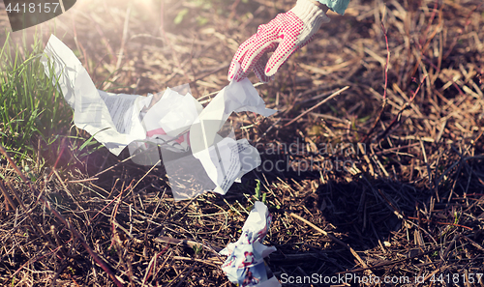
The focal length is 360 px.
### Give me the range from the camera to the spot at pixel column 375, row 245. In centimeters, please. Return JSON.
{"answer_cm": 60.2}

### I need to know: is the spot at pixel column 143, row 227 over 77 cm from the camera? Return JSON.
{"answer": false}

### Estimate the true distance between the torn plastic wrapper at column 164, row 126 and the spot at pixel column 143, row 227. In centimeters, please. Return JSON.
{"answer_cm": 17.2}

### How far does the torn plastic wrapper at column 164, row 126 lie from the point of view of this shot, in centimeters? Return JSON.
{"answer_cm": 61.5}

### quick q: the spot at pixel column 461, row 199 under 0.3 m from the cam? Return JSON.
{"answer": false}

